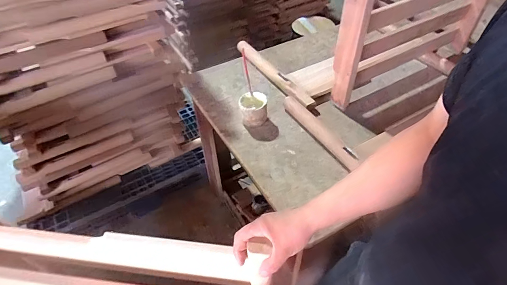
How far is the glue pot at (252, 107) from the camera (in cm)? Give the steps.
Opposite edges: (254, 91), (254, 126)
Actual span ≈ 11.3 cm
Span in pixels = 126 − 91 = 35 px
Focal length ≈ 320 px
Distance from the camera = focal length × actual span / span in pixels = 320 × 11.3 / 35 = 103.3 cm
